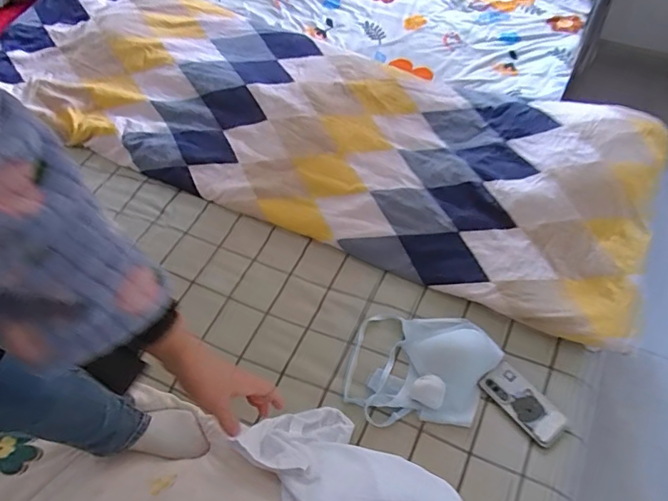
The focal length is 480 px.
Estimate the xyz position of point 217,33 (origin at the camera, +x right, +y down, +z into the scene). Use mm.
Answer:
(-329, -615, 1436)

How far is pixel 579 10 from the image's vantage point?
154.8 centimetres

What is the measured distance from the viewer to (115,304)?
1.322ft

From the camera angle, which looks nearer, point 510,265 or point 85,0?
point 510,265

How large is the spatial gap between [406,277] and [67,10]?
4.176ft

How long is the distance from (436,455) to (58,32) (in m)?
1.490

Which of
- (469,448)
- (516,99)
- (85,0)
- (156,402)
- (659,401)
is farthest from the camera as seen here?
(85,0)

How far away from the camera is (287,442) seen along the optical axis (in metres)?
0.803

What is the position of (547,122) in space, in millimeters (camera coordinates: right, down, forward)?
(498, -296, 1109)

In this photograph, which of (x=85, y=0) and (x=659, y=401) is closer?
(x=659, y=401)

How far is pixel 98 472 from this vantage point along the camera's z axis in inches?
33.55

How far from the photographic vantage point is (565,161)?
40.78 inches

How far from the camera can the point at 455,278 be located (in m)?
0.998

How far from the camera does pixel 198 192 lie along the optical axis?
4.045ft

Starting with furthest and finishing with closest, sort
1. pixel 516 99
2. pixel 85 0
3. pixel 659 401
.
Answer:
pixel 85 0
pixel 659 401
pixel 516 99

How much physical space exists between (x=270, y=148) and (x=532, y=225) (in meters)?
0.651

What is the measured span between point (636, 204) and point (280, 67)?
3.130 ft

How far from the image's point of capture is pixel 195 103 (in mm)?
1327

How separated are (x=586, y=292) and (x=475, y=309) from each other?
21.8cm

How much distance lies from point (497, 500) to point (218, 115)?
43.38 inches

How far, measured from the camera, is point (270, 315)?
3.449ft

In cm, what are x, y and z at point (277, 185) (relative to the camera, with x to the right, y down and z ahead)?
(-13.0, -15.3, 116.4)

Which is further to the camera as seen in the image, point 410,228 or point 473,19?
point 473,19
